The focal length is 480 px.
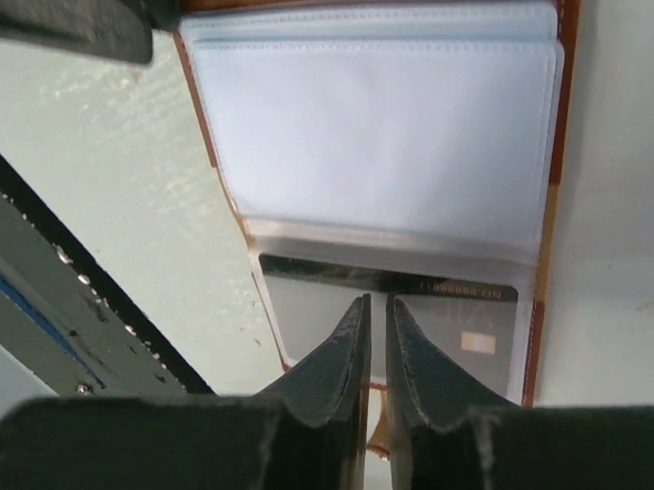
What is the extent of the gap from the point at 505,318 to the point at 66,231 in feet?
0.616

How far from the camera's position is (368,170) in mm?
130

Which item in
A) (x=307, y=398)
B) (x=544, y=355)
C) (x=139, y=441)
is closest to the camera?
(x=139, y=441)

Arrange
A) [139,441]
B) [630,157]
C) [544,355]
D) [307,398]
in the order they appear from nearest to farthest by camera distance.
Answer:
[139,441] < [307,398] < [630,157] < [544,355]

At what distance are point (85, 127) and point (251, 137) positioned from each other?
0.072 meters

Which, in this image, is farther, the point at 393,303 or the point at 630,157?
the point at 393,303

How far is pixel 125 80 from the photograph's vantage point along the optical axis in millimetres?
156

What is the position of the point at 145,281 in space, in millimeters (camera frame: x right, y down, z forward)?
(-79, 16, 222)

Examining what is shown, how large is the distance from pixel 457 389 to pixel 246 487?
0.054 meters

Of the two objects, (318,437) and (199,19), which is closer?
(318,437)

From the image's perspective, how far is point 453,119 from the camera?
0.112 metres

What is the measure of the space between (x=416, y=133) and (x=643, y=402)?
0.126 m

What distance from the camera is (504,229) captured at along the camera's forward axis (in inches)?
4.92

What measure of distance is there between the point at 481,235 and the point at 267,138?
66 mm

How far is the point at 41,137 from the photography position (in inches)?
7.40

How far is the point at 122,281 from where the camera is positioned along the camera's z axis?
22.8cm

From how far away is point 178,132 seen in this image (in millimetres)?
161

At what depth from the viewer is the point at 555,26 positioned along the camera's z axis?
0.308ft

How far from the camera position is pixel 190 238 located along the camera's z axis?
0.192 metres

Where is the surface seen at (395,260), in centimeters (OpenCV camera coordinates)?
(2.1, 0.5, 14.4)

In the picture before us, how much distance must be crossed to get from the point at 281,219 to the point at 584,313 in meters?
0.100

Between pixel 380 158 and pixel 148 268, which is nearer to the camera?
pixel 380 158

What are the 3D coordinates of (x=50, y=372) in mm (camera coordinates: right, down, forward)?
(-167, 78, 311)
